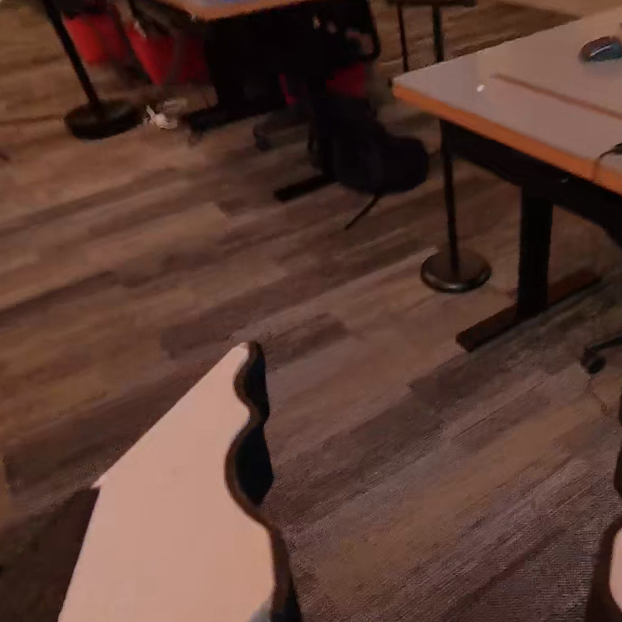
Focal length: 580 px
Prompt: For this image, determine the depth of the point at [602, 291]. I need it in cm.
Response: It's roughly 181.7 cm from the lens.

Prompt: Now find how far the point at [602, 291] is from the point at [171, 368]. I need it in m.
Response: About 1.410 m.

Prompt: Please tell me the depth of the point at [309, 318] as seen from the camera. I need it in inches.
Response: Maybe 79.2 in.

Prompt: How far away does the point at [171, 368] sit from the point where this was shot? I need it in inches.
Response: 76.3 in.

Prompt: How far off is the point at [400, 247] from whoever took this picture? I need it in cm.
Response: About 227.2 cm.

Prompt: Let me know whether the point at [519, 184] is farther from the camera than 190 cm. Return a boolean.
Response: false

